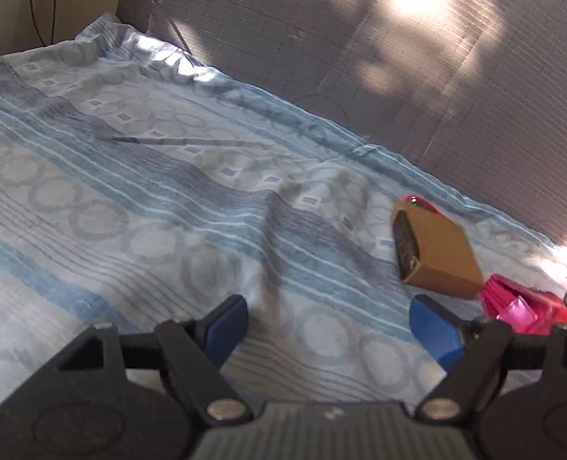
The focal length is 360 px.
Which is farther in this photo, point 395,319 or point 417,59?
point 417,59

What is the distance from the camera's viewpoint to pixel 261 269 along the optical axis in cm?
18.5

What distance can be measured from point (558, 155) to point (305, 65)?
33.1cm

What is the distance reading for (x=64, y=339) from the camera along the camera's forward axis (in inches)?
4.48

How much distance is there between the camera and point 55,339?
112 mm

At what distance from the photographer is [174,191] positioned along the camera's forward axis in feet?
0.707

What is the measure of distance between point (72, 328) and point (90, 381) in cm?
6.5

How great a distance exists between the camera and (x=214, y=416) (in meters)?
0.058

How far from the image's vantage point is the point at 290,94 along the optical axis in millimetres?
394

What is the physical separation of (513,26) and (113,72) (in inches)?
16.65

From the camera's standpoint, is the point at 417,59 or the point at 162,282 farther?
the point at 417,59

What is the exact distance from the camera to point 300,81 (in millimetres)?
383

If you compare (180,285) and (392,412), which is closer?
(392,412)

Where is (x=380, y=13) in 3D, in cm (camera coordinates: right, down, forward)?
(9.6, -22.8, 32.1)

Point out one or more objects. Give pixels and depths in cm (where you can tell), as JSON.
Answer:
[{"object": "box", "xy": [442, 258], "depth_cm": 23.8}, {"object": "wallet", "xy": [520, 311]}, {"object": "grey ribbed panel", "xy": [374, 29], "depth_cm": 33.2}, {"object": "blue patterned sheet", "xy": [82, 199], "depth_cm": 17.7}]

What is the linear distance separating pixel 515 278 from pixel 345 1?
1.129 ft

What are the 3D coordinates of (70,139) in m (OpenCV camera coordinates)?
(-0.148, -0.059, 0.211)

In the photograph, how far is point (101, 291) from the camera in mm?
136
